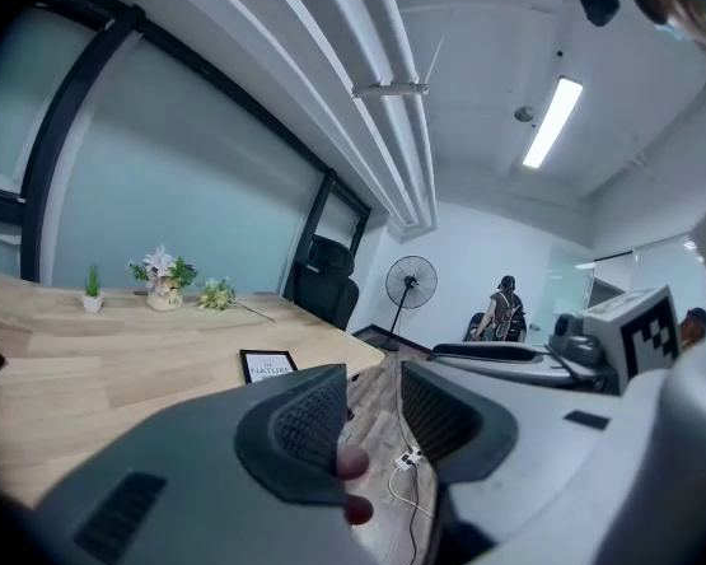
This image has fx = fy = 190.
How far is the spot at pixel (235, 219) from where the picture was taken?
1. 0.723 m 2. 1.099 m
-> 2.
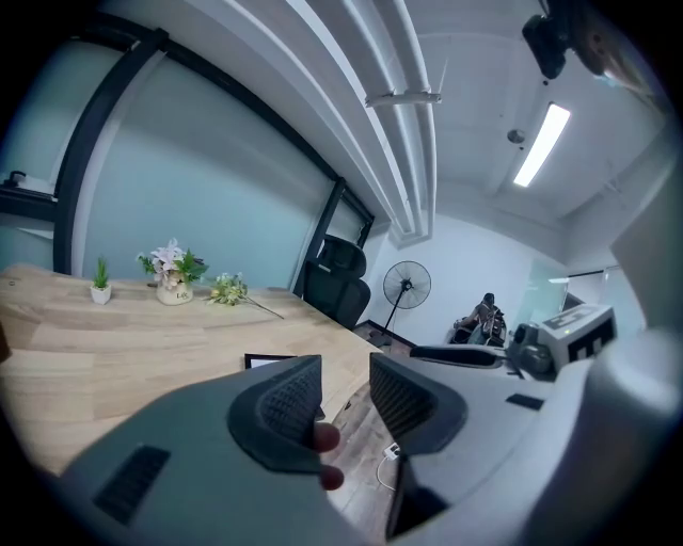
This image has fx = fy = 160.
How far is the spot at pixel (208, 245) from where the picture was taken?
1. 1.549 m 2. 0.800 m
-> 2.
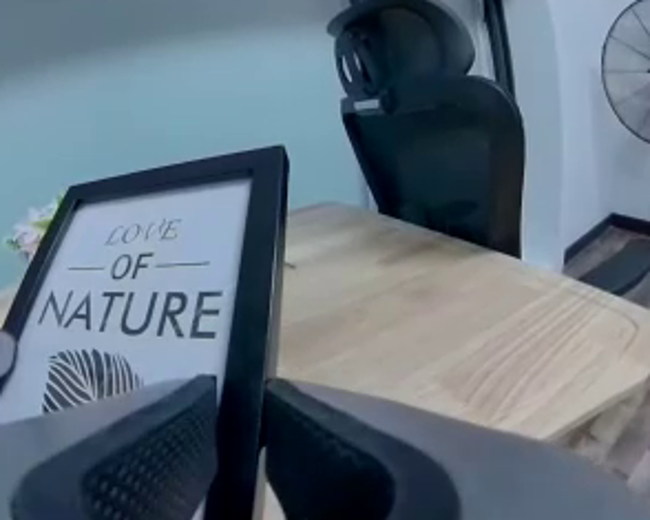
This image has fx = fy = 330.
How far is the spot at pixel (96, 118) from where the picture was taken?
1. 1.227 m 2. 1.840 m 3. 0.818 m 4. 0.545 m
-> 3.
